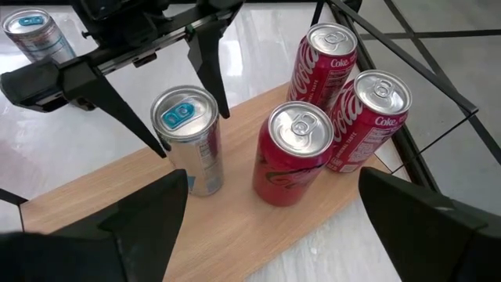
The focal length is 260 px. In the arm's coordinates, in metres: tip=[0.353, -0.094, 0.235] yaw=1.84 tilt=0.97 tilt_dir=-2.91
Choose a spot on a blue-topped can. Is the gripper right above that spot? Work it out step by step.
Blue-topped can: at (185, 113)
Where the gripper would land: (249, 262)
Error right in the picture ≈ -0.057 m
Error up in the picture ≈ 0.081 m
Picture right, in the arm's axes = (cos(yaw), sin(yaw)) = (cos(1.84), sin(1.84)) = (-0.266, 0.964)
Picture up, in the arm's axes = (-sin(yaw), cos(yaw)) = (-0.964, -0.266)
Move = error right × picture right + error up × picture up = -0.057 × (-0.266, 0.964) + 0.081 × (-0.964, -0.266) = (-0.063, -0.076) m
Goal = tip + move = (0.353, -0.094) + (-0.063, -0.076) = (0.290, -0.170) m
Distance to move = √((-0.063)² + (-0.076)²) = 0.099 m
Lined up (within 0.02 m)? 0.099 ≥ 0.02, so no
